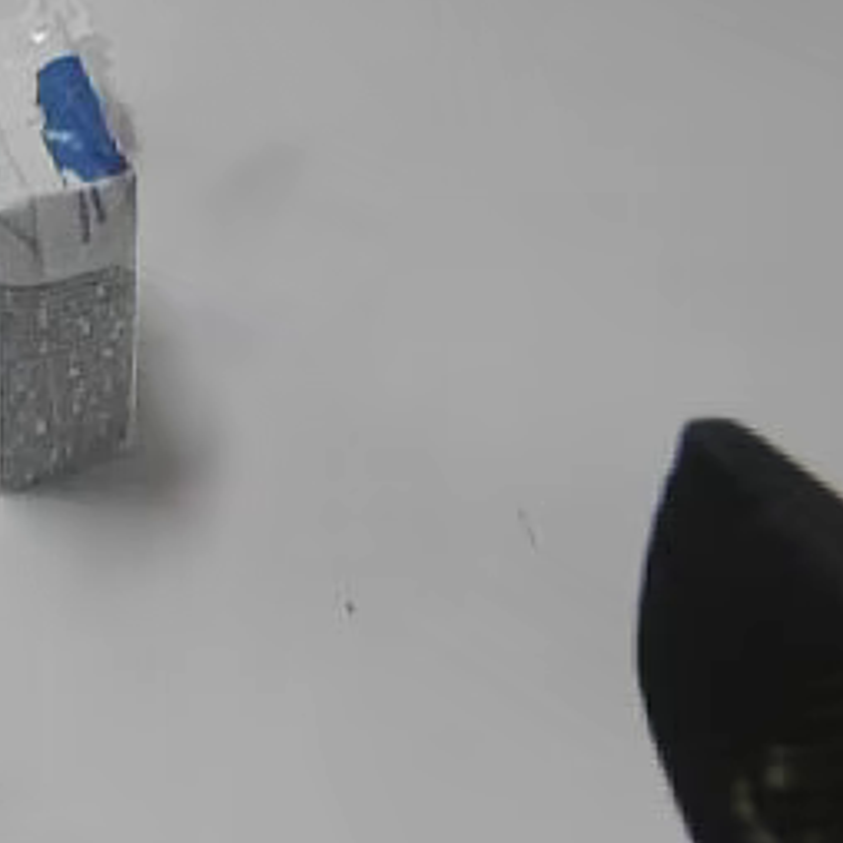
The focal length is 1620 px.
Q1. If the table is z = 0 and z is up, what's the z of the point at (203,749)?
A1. 0.0 cm

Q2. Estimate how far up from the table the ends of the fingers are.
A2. 24.5 cm

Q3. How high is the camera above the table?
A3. 35.0 cm

